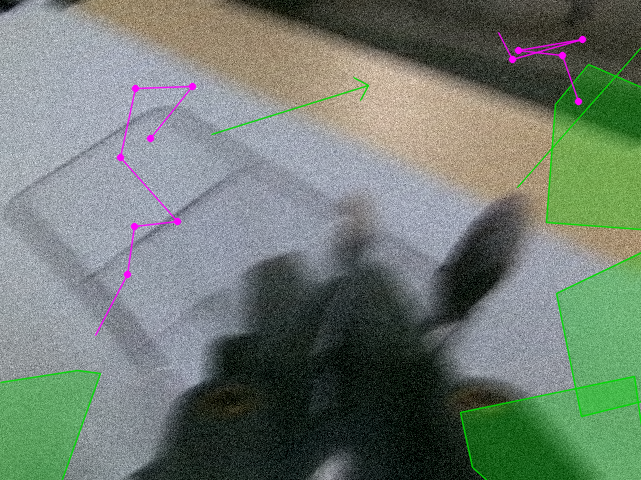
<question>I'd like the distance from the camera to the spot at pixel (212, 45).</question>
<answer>About 46.4 centimetres</answer>
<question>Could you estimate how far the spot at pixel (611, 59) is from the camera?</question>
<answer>About 147.9 centimetres</answer>
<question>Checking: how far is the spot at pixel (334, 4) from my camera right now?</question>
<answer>About 179.5 centimetres</answer>
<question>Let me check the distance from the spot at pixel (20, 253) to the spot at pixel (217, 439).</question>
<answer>About 28.1 centimetres</answer>
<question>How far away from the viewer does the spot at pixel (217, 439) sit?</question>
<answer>About 6.2 centimetres</answer>
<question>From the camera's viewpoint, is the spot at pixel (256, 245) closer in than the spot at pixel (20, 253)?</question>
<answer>Yes</answer>
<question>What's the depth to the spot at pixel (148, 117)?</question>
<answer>About 19.8 centimetres</answer>
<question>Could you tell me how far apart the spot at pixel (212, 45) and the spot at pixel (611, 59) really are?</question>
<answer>About 129.0 centimetres</answer>
